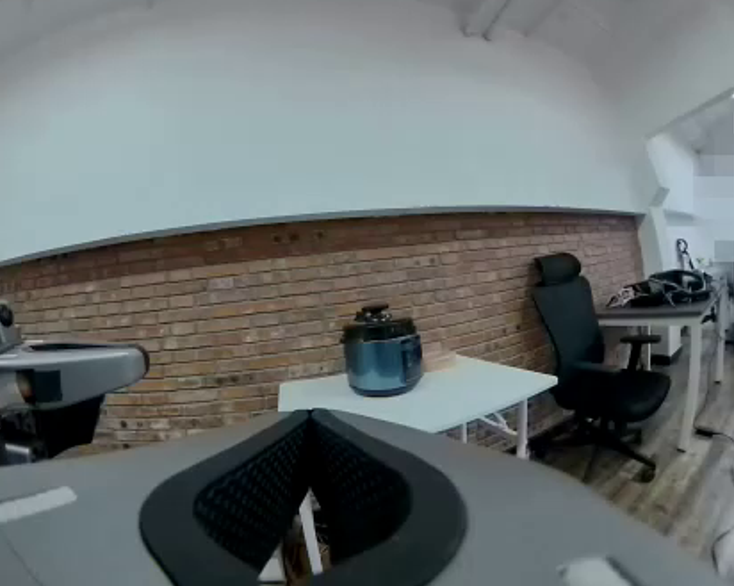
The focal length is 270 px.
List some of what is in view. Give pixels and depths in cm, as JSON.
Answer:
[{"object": "rice cooker", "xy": [380, 351], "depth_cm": 81.0}]

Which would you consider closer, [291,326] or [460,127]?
[291,326]

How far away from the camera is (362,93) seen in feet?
3.739

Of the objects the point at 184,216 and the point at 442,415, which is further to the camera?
the point at 184,216

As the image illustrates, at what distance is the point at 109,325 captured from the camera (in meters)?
0.856

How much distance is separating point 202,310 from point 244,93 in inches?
40.01

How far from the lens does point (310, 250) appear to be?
45.39 inches

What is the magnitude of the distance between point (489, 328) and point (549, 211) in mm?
827

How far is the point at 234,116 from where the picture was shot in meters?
0.945

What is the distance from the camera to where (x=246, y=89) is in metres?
0.967

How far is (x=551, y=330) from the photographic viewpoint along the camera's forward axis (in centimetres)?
133.0

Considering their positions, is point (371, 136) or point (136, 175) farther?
point (371, 136)

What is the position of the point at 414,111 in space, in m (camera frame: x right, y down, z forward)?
(0.269, -0.905, 1.216)

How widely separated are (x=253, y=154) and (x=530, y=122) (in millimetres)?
1704

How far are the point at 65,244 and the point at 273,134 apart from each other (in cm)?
104.9

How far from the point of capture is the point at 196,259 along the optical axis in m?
1.001

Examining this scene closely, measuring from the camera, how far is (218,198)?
2.998ft

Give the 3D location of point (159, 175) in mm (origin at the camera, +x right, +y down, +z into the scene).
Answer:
(-834, -490, 839)
